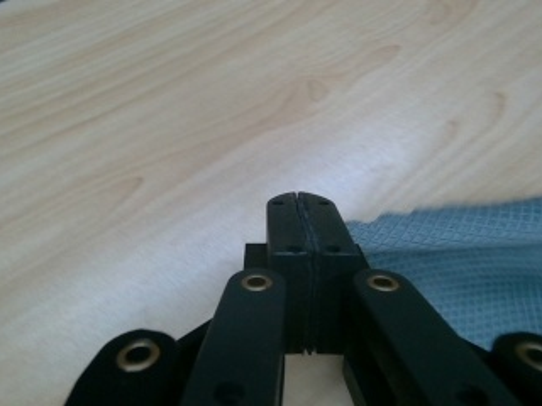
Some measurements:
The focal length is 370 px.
**How far does the camera sit from the spot at pixel (400, 312)? Report lengths in m.**
0.066

**Find the distance between the spot at pixel (419, 32) and the camera. Report lengths in m.**
0.221

**What is the distance between the camera and the spot at pixel (171, 164)? Report lengths in m.**
0.186

**Distance of the spot at pixel (80, 340) from the lens? Report lengths in m.**
0.152

**How far does the spot at pixel (171, 164) sit from the spot at pixel (383, 68)? Report lengths in m.**
0.130

**Can you tell how far the spot at pixel (266, 185) is from the camera? Report lengths in m.**
0.181

